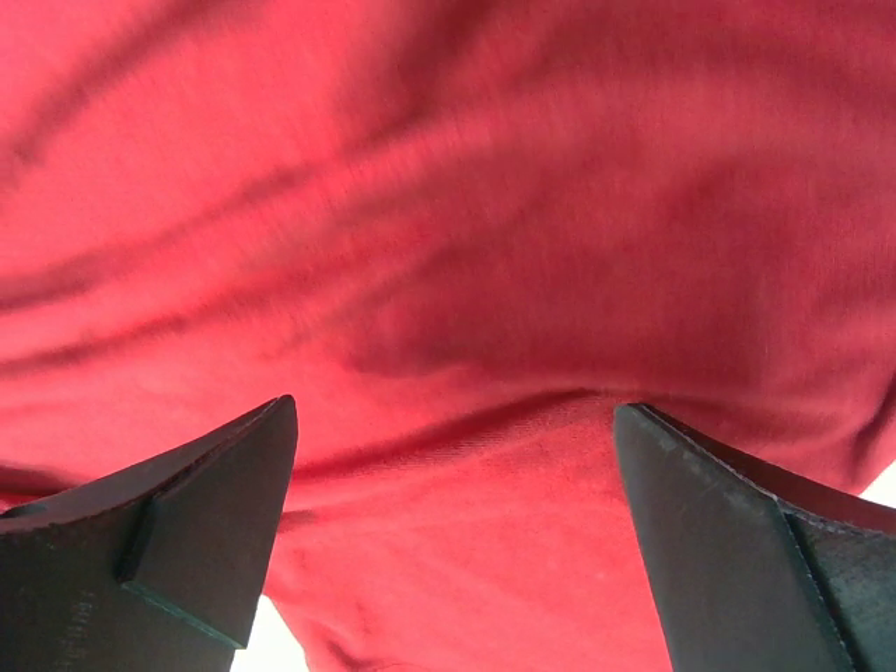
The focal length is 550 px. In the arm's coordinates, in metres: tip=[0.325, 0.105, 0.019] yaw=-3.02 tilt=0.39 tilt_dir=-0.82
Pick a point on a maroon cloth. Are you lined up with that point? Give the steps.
Maroon cloth: at (462, 210)
Where the gripper would land: (462, 390)
Error right in the image: about 0.000 m
Error up in the image: about 0.053 m
Image right, in the arm's axes = (cos(yaw), sin(yaw)) = (cos(-3.02), sin(-3.02)) = (-0.993, -0.121)
Image up, in the arm's axes = (-sin(yaw), cos(yaw)) = (0.121, -0.993)
Move = error right * image right + error up * image up = 0.000 * (-0.993, -0.121) + 0.053 * (0.121, -0.993) = (0.006, -0.053) m
Target = tip + move = (0.325, 0.105) + (0.006, -0.053) = (0.331, 0.052) m
Distance to move = sqrt(0.006^2 + (-0.053)^2) = 0.053 m
Lined up (within 0.02 m)? 0.053 >= 0.02, so no
